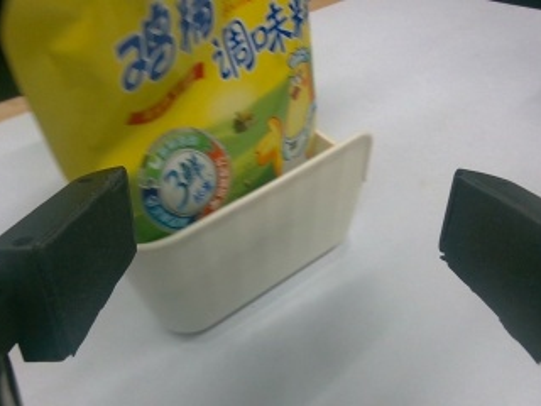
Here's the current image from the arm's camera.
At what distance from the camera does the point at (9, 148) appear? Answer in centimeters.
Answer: 33.5cm.
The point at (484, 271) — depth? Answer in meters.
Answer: 0.083m.
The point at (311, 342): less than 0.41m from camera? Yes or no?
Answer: Yes.
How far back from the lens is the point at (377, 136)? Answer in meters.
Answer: 0.318m.
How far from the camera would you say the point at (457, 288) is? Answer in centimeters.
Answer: 20.8cm.
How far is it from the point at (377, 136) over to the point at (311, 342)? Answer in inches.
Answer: 7.7in.
